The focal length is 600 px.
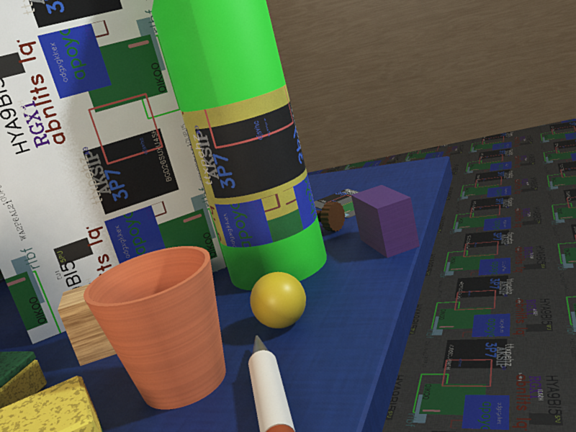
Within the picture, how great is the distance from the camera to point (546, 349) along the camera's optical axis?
62.55 inches

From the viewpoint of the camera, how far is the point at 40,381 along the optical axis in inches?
16.74

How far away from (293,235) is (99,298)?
170mm

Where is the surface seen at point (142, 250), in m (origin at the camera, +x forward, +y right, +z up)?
(0.526, -0.128, -0.030)

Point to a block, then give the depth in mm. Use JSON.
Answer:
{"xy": [385, 220], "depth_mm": 488}

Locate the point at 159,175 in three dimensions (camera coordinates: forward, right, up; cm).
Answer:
(51.9, -11.2, 3.5)

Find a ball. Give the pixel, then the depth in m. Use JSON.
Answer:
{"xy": [278, 299], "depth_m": 0.406}

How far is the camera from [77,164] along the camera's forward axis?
0.489 m

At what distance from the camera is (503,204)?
2.600m

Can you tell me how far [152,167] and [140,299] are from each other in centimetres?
20.8

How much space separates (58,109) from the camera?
47.5 centimetres

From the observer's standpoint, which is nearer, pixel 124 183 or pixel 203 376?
pixel 203 376

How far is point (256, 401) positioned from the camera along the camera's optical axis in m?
0.329

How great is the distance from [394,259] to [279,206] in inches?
4.15

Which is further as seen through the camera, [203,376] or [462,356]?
[462,356]

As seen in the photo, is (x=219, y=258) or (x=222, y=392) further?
(x=219, y=258)

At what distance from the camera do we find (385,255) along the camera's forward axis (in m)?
0.499

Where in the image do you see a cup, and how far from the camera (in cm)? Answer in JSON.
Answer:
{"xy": [163, 324], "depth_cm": 33.9}

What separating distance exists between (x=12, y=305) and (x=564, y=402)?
1259mm

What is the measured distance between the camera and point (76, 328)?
439 mm
